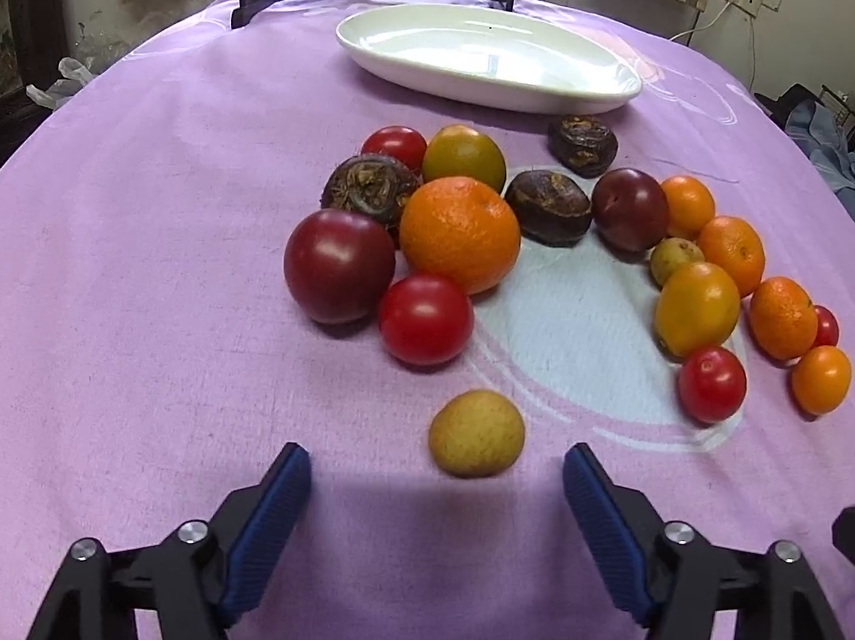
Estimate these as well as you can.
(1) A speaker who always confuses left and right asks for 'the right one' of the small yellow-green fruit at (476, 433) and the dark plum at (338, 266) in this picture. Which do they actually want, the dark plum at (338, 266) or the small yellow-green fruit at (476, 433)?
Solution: The dark plum.
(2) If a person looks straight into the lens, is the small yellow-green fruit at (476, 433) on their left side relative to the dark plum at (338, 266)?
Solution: Yes.
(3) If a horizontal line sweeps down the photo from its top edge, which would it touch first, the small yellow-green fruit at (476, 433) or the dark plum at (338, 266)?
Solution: The dark plum.
